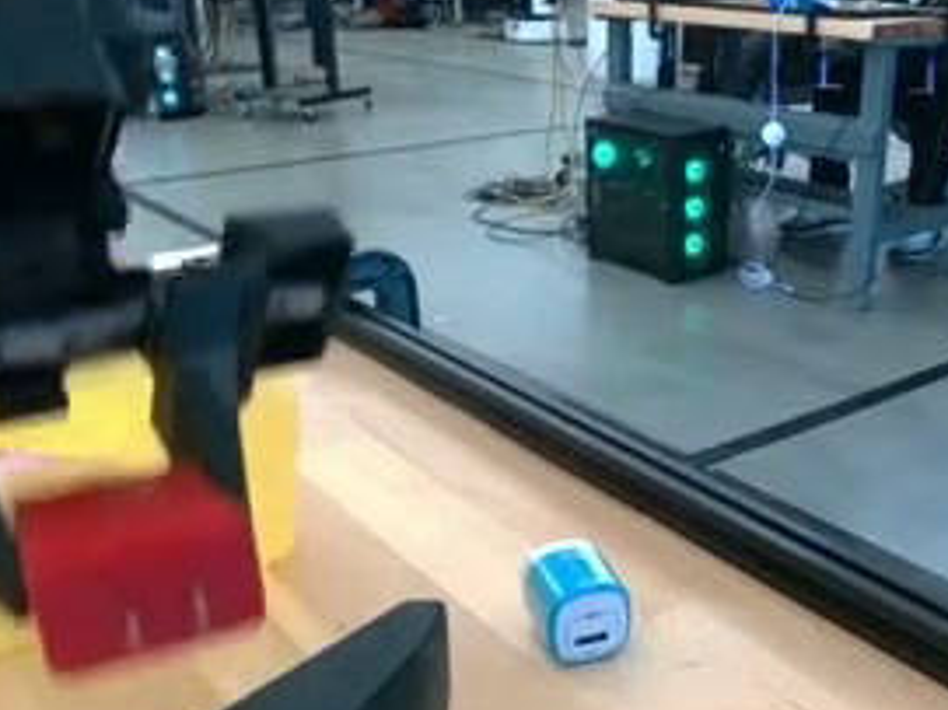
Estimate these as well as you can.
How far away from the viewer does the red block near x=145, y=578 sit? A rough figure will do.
That's 0.24 m.
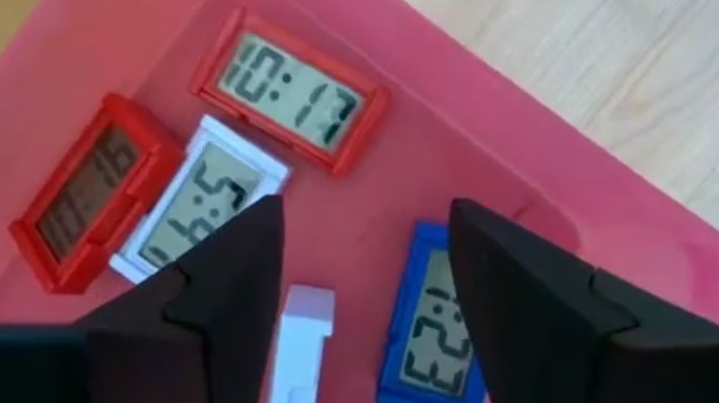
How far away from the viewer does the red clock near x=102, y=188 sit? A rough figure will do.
That's 0.19 m.
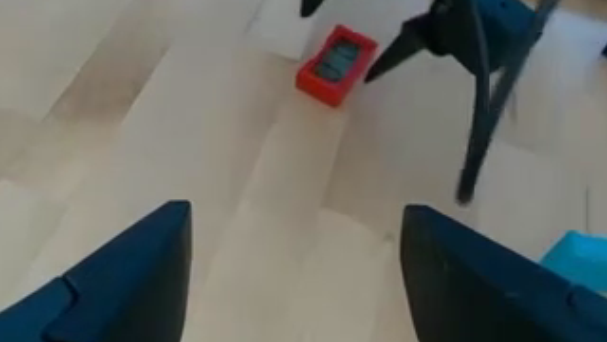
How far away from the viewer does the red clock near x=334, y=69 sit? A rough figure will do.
That's 0.44 m.
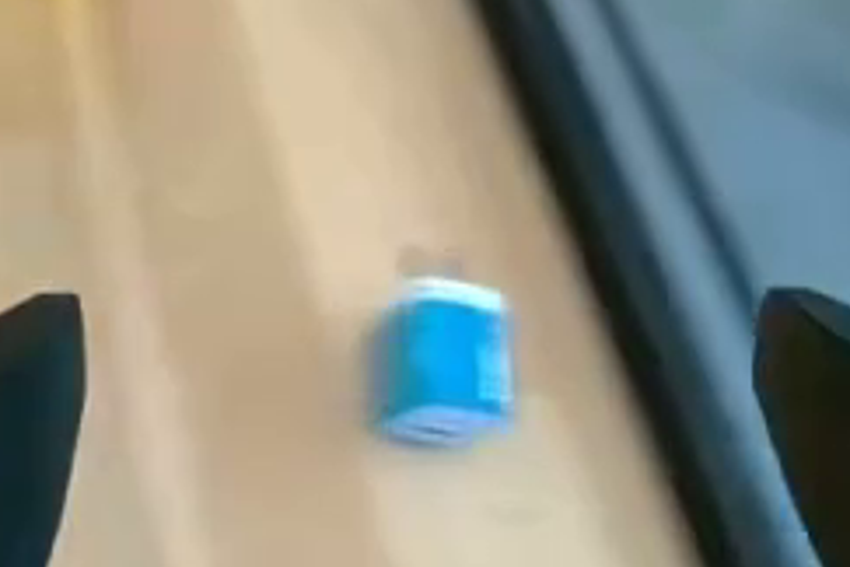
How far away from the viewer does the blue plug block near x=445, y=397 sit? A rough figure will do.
That's 0.28 m.
